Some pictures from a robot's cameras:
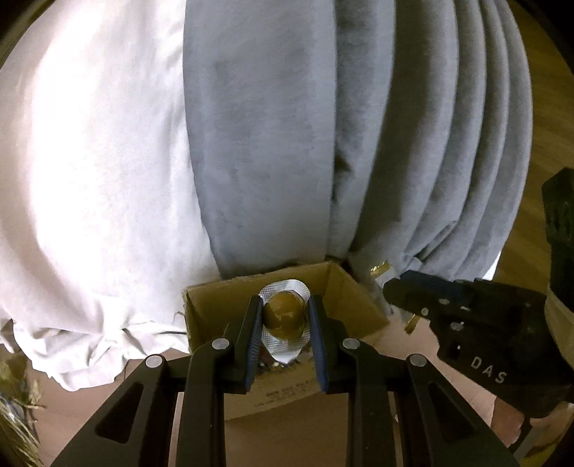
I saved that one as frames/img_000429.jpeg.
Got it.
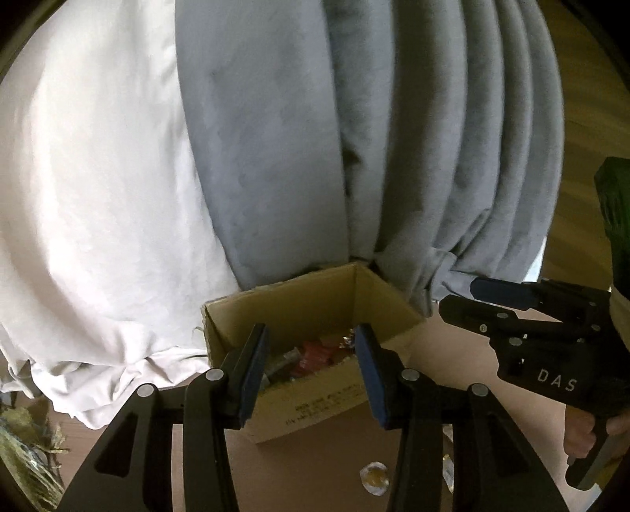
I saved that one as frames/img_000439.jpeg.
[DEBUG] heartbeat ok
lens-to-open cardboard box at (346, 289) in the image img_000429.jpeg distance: 325 millimeters.
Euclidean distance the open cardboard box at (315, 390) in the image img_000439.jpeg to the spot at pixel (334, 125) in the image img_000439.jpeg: 260 millimeters.
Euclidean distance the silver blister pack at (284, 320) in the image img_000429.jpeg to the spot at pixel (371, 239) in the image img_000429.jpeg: 245 millimeters.
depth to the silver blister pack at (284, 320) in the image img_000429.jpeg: 108 millimeters.
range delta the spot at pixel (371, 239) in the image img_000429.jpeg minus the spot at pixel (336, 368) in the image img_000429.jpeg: 247 millimeters.
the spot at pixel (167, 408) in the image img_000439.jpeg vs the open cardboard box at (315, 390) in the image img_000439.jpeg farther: The open cardboard box at (315, 390) in the image img_000439.jpeg.
